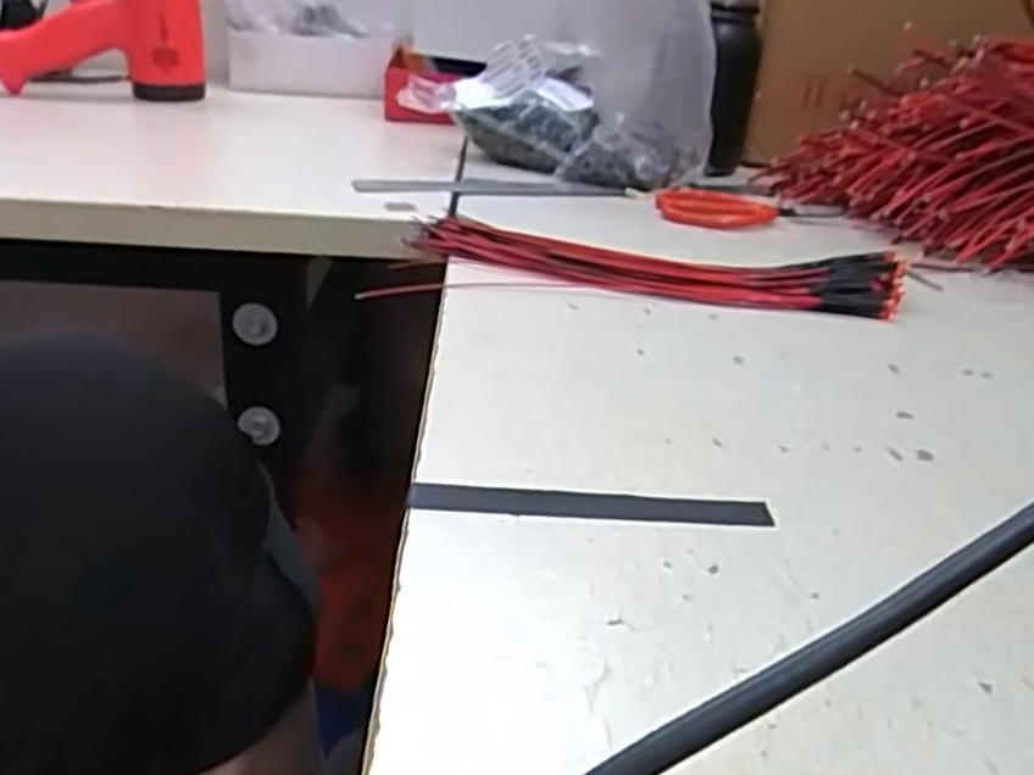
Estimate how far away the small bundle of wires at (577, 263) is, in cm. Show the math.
Edge pixels: (410, 246), (904, 287)
Actual span ≈ 27.2 cm
Apparent span = √((904 − 410)² + (287 − 246)²) = 496 px
Focal length ≈ 950 px
Distance = focal length × actual span ÷ apparent span = 950 × 27.2 ÷ 496 = 52.1 cm
